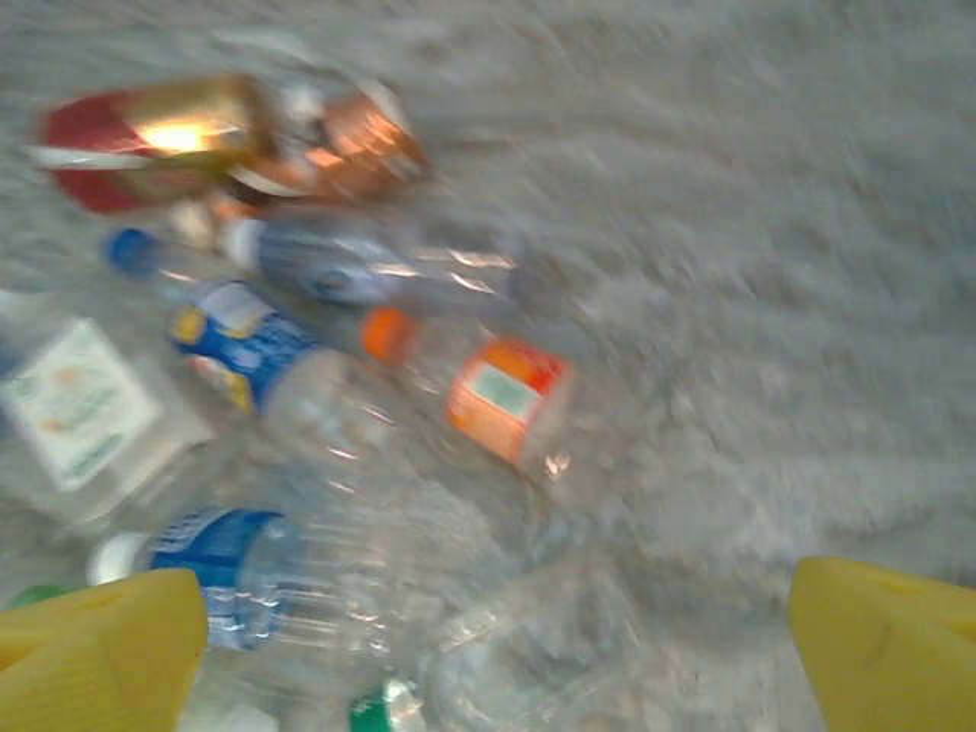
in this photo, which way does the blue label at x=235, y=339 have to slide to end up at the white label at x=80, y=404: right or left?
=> left
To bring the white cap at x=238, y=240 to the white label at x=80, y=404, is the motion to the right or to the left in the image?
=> left
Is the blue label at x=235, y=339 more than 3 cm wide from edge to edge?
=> yes
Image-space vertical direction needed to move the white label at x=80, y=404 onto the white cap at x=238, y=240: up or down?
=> up
